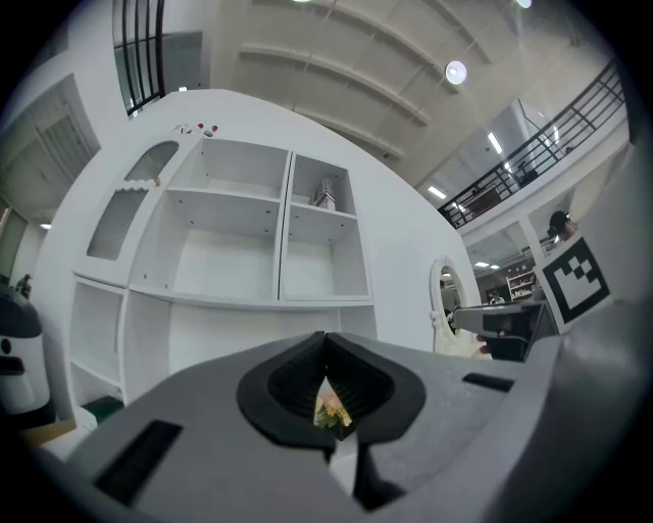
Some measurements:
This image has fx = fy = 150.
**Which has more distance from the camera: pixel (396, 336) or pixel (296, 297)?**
Pixel (396, 336).

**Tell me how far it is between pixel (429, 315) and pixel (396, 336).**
363 millimetres.

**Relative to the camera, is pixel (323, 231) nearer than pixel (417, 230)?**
Yes.

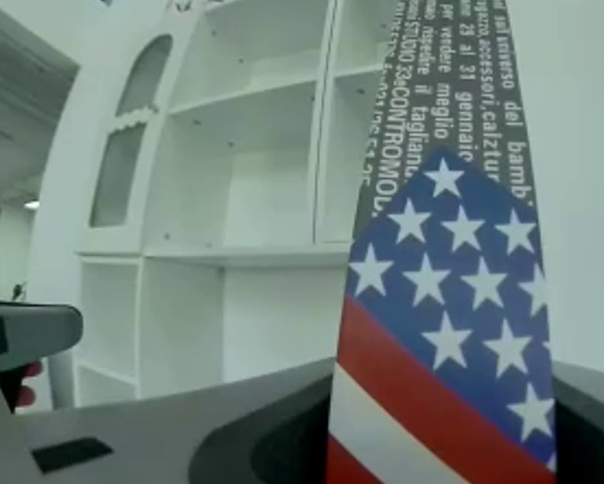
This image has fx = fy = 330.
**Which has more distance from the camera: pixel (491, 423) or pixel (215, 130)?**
Pixel (215, 130).

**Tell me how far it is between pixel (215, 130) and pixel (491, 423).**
894 millimetres.

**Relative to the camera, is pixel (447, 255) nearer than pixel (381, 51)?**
Yes.

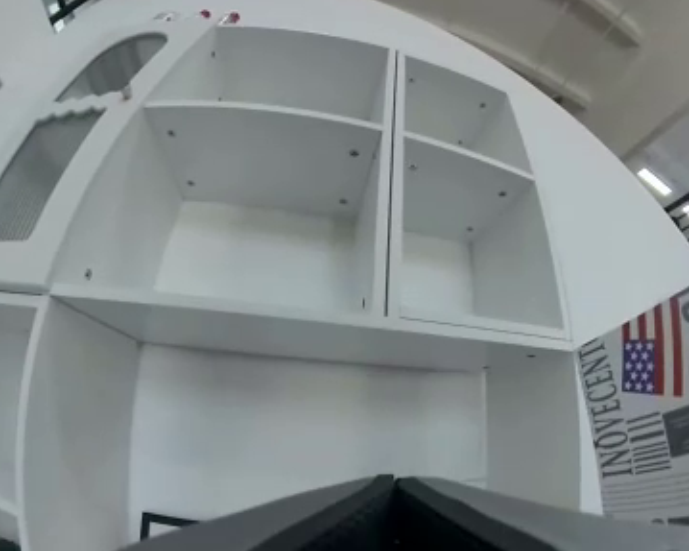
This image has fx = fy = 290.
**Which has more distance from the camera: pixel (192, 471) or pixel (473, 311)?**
Pixel (473, 311).

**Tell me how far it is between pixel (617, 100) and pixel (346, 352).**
6374 millimetres.

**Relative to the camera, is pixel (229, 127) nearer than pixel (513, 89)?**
Yes.

